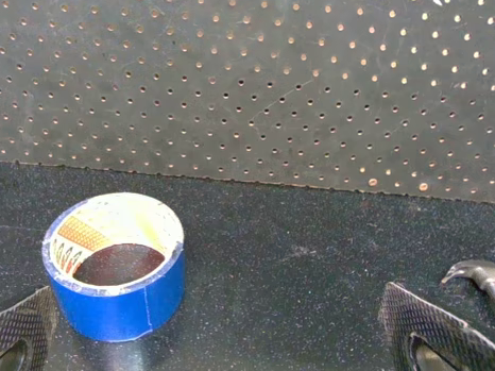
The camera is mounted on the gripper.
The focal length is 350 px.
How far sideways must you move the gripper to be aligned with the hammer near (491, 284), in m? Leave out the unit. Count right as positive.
+0.192

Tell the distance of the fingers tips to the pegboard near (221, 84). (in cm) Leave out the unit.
24.7

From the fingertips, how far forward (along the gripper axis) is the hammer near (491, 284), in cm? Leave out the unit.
11.4

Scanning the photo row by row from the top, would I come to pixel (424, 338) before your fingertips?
no

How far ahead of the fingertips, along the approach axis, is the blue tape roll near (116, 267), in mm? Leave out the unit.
115

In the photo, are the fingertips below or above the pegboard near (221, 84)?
below

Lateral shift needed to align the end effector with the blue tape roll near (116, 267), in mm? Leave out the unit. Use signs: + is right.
-89

